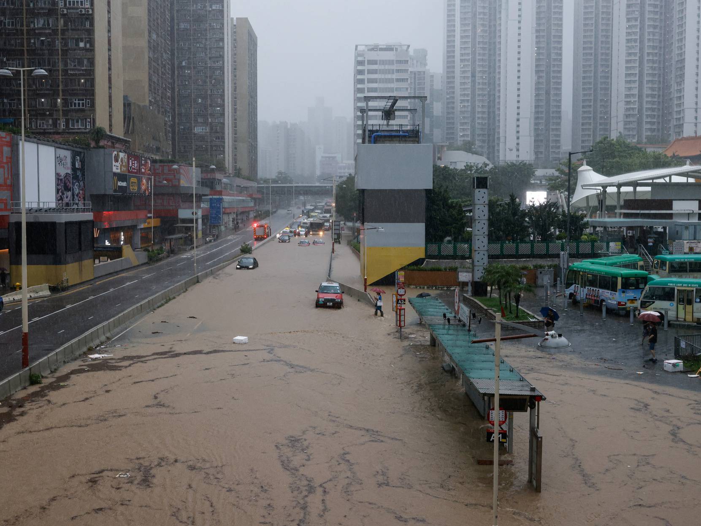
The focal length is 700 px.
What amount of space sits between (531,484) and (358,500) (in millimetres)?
3674

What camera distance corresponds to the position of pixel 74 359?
2524 centimetres

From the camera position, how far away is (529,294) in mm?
44436

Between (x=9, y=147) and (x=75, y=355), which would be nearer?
(x=75, y=355)

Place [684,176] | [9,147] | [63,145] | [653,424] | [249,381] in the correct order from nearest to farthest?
[653,424] < [249,381] < [9,147] < [63,145] < [684,176]

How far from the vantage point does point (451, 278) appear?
160 ft

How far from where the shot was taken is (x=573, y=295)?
133ft

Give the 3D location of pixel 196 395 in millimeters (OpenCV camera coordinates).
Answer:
(-4592, 3967, 20664)

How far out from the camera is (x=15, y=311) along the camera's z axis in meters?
36.5

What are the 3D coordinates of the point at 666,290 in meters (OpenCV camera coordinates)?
(14.63, 1.28, 32.68)

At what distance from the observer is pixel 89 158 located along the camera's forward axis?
64755 mm

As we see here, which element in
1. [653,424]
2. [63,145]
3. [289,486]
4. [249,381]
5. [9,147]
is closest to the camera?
[289,486]

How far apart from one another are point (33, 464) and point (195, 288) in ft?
108

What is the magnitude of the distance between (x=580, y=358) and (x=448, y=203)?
33555mm

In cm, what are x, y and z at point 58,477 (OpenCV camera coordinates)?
(-608, 448, 1435)

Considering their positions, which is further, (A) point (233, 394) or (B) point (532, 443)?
(A) point (233, 394)

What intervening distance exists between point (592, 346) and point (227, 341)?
1508 centimetres

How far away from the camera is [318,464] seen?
1538 centimetres

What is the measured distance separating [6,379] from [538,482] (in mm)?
15496

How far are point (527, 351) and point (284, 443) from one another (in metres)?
14.3

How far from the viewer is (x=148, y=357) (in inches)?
1024

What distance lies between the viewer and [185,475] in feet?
47.9

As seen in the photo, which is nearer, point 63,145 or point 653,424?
point 653,424
